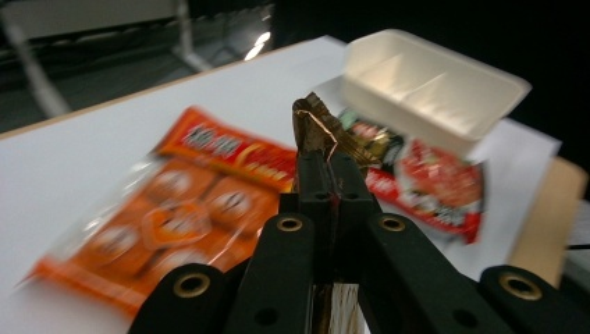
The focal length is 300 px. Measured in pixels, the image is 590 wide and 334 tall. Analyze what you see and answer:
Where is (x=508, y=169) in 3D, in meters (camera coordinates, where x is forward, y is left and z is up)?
(0.431, -0.306, -0.002)

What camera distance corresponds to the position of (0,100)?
1359 millimetres

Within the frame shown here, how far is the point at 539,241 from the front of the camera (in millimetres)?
366

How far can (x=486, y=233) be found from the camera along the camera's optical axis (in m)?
0.341

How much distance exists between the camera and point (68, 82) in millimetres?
1527

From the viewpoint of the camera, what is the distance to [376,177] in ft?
1.139

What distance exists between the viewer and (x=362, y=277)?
0.080 metres

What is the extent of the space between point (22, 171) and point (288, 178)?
0.942ft

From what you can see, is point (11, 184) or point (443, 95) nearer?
point (11, 184)

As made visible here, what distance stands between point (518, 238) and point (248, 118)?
38.2 cm

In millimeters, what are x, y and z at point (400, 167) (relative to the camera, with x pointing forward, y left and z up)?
(370, -128, 0)

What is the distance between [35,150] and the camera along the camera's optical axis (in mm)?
346

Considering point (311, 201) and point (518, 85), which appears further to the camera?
point (518, 85)

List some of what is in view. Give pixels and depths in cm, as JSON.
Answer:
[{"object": "orange packet", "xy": [174, 209], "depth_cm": 28.8}, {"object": "white tray", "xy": [432, 80], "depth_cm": 45.9}]

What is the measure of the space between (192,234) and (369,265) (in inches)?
8.88

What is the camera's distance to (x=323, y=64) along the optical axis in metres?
0.598

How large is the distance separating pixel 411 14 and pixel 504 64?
364mm

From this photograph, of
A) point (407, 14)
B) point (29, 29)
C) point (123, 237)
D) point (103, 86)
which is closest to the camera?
point (123, 237)
